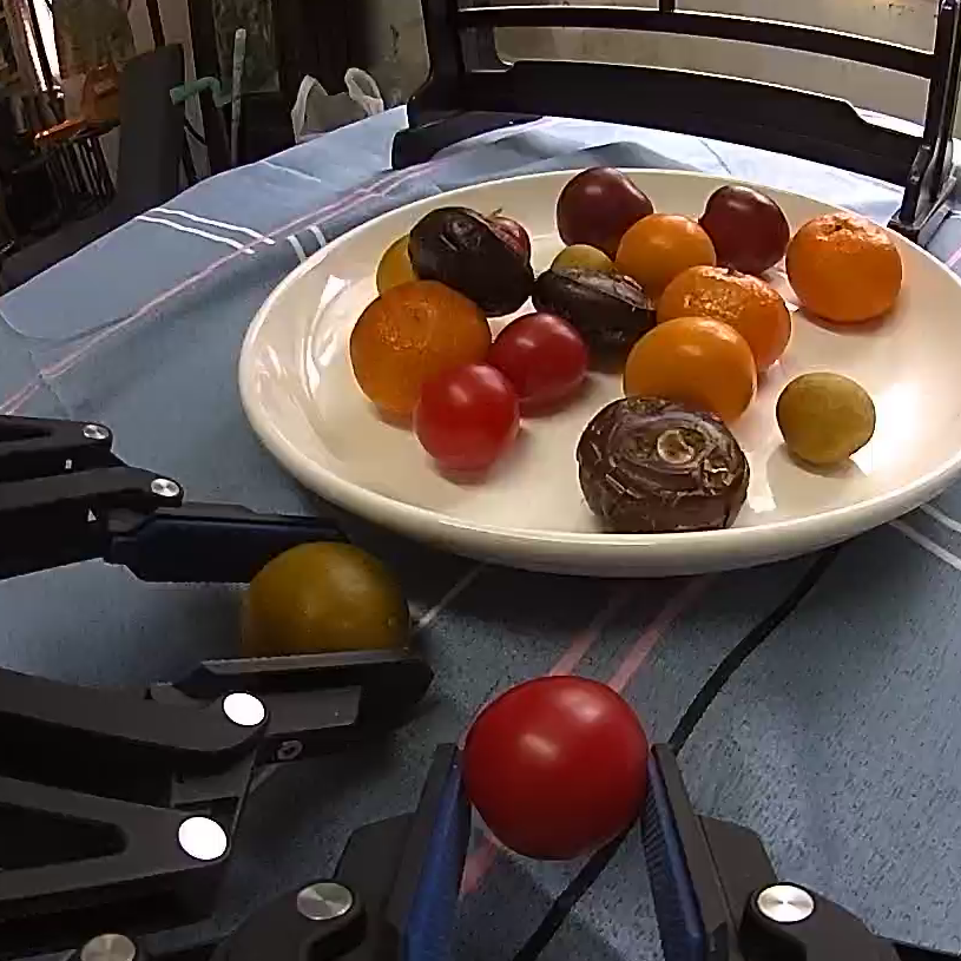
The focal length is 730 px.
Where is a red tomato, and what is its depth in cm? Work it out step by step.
Position in the image: (557, 765)
Edge pixels: (555, 675), (555, 861)
Size in pixels = 861 - 675 = 186 px
True size ≈ 3.0 cm
Depth = focal length × true size / size in pixels = 730 × 3.0 / 186 = 11.8 cm
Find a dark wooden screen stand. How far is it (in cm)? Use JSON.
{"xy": [671, 99], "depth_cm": 37.4}
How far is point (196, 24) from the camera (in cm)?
130.3
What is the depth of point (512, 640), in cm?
17.4
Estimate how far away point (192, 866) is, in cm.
8.4
